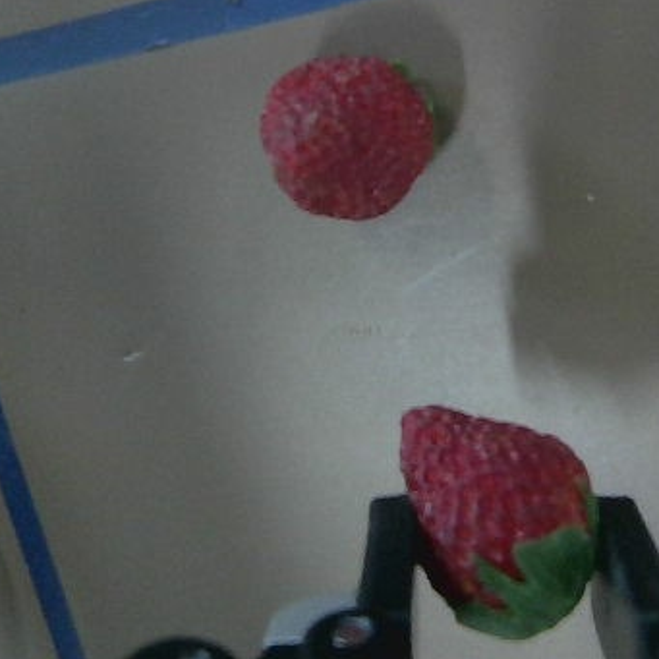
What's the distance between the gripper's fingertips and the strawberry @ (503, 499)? 25 millimetres away.
